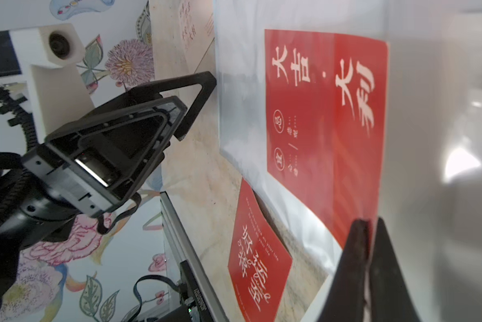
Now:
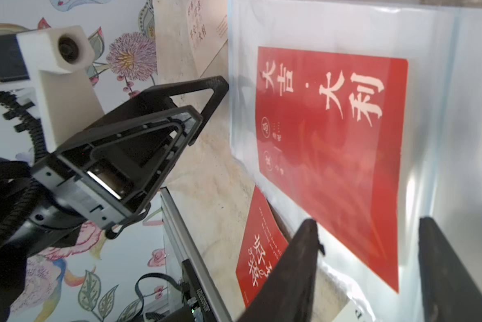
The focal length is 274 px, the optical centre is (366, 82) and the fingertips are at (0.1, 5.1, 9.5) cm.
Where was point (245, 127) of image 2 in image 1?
[230, 120]
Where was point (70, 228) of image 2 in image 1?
[62, 220]
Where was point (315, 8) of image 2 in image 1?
out of view
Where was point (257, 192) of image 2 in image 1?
[244, 183]
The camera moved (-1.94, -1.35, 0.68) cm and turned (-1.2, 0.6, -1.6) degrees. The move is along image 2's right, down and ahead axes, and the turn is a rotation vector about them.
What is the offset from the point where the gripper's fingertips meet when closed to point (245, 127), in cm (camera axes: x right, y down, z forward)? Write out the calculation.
Same point in image 1: (230, 120)
Lens distortion: small
Corrected for the turn = (230, 120) rotated by (1.2, -0.6, 1.6) degrees = (226, 110)
Disparity in x = 226 - 245 = -19 px
Pixels from centre = 226 - 366 = -140 px
Depth = (focal length · move right - pixels from centre · move ahead) / disparity = (274 · (-1.94) - (-140) · 0.68) / (-19) = (-531.56 - (-95.2)) / (-19) = -436.36 / (-19) = 23.0 cm
Right of the camera ≈ -10.2 cm
Down from the camera ≈ 3.5 cm
Offset = (right, down, depth) - fingertips = (-10.2, 3.5, 23.0) - (0.1, 5.1, 9.5) = (-10.3, -1.6, 13.5) cm
Would closing now pinch that exact spot? no
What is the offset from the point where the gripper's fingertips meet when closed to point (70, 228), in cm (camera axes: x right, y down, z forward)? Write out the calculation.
Same point in image 1: (62, 220)
Lens distortion: small
Corrected for the turn = (62, 220) rotated by (1.2, -0.6, 1.6) degrees = (55, 206)
Disparity in y = 206 - 228 = -22 px
Pixels from centre = 206 - 82 = 124 px
Depth = (focal length · move down - pixels from centre · move ahead) / disparity = (274 · (-1.35) - 124 · 0.68) / (-22) = (-369.9 - 84.32) / (-22) = -454.22 / (-22) = 20.6 cm
Right of the camera ≈ -22.3 cm
Down from the camera ≈ 10.3 cm
Offset = (right, down, depth) - fingertips = (-22.3, 10.3, 20.6) - (0.1, 5.1, 9.5) = (-22.4, 5.2, 11.1) cm
Would closing now pinch that exact spot? no
